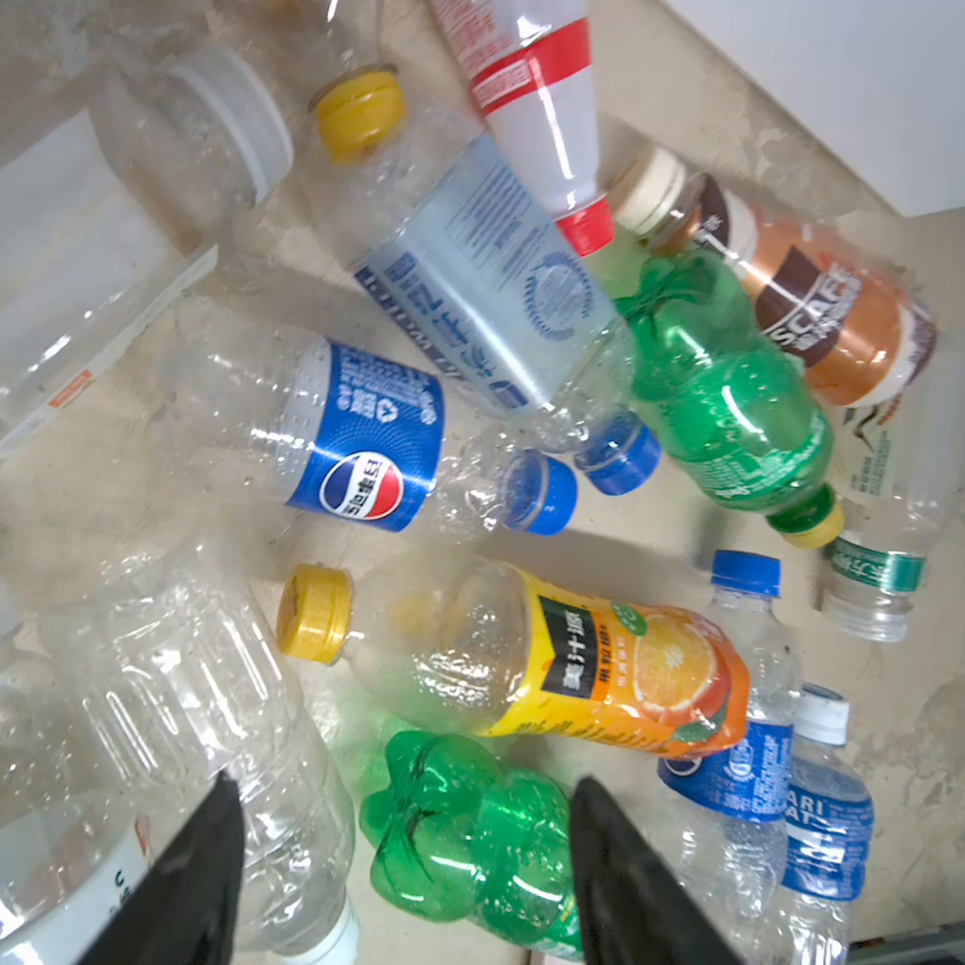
Question: Shift the hand to face the blue-capped bottle @ (x=293, y=420): how much over and up or down? I need it in mm.
Answer: left: 35 millimetres / up: 22 millimetres

Question: Along the approach direction, how far is the yellow cap @ (x=317, y=592) past the fingertips? I need it in mm.
Answer: 100 millimetres

Question: Would the gripper have to move left or right to meet the yellow cap @ (x=317, y=592)?
Answer: left

